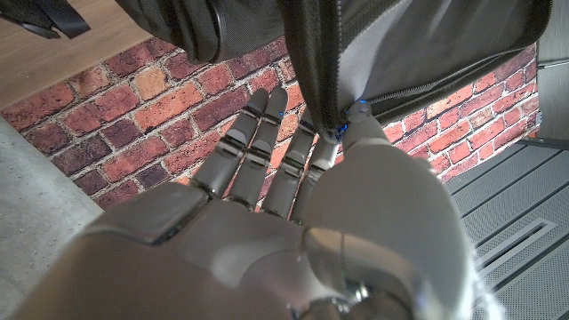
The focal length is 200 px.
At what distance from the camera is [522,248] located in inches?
45.91

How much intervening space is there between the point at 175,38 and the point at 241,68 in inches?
15.37

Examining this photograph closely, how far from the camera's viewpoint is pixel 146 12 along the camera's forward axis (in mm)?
184

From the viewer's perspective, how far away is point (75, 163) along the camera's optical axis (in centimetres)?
56.7

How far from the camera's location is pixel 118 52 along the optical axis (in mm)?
497

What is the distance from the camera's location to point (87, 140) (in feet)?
1.826

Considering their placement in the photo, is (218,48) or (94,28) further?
(94,28)

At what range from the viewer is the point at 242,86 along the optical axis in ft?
1.950

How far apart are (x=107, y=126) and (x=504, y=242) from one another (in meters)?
2.018

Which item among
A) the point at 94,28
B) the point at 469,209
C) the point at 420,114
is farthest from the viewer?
the point at 469,209

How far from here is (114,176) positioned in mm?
600

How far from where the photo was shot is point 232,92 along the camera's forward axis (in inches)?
23.41

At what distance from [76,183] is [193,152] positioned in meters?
0.340

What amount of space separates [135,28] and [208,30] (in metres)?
0.405

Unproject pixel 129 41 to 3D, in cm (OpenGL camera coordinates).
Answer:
(-38.6, 28.3, -48.0)

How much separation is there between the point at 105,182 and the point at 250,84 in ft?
1.706

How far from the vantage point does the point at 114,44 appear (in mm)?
462

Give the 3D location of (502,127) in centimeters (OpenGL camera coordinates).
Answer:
(88.4, 15.0, -81.4)

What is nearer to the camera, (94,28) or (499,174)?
(94,28)

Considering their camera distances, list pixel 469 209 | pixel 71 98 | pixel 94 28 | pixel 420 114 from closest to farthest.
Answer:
pixel 94 28 < pixel 71 98 < pixel 420 114 < pixel 469 209

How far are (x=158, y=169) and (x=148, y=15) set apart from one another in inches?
20.99

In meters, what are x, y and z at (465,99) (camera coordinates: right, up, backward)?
(0.664, 0.235, -0.740)

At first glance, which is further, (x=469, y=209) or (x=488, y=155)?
(x=469, y=209)
